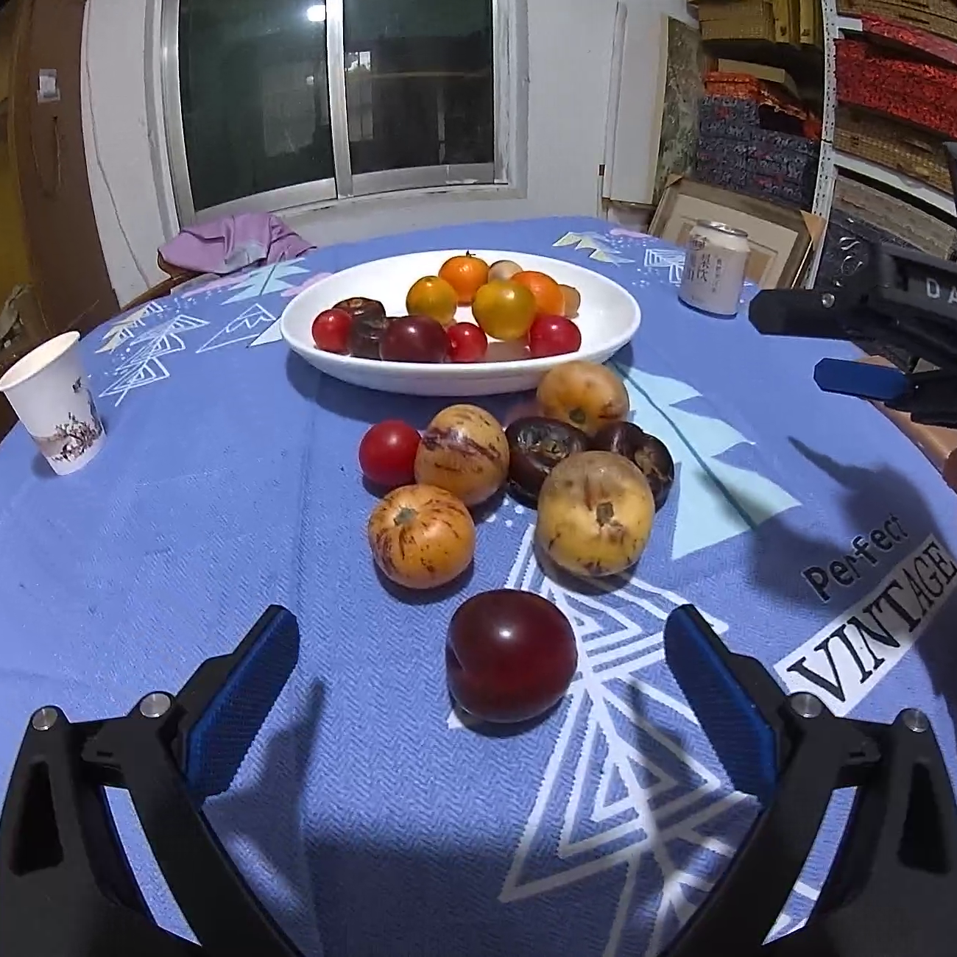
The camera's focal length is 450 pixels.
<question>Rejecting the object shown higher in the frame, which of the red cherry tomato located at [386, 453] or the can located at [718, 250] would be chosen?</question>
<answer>The red cherry tomato</answer>
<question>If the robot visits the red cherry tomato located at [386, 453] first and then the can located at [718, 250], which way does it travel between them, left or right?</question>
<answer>Right</answer>
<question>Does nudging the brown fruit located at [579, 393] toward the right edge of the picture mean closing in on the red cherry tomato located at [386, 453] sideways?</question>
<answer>No</answer>
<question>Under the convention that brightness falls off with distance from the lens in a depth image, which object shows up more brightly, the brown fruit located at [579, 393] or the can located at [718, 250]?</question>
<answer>The brown fruit</answer>
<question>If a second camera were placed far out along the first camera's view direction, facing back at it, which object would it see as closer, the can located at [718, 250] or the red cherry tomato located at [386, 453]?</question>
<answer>The can</answer>
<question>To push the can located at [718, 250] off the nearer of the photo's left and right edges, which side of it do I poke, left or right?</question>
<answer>Left</answer>
